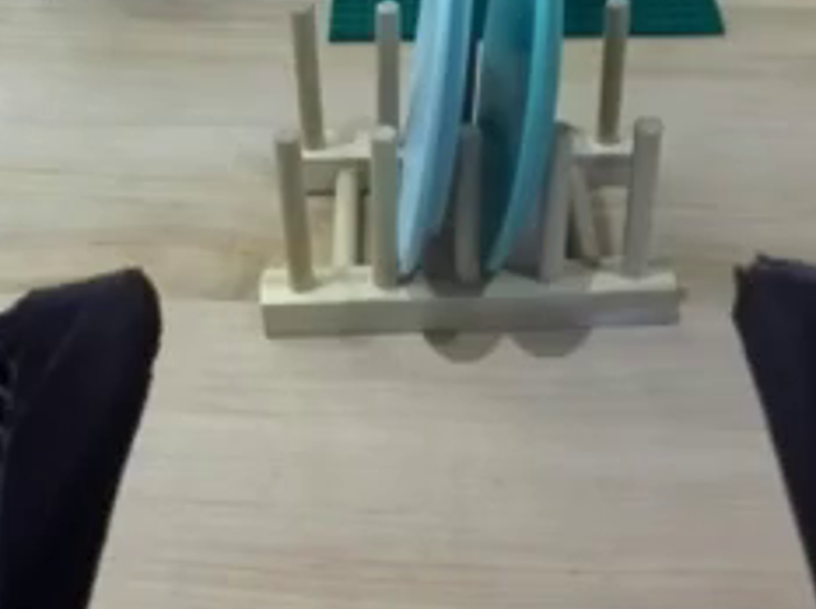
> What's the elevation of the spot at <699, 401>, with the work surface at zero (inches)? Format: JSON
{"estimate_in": 0.0}
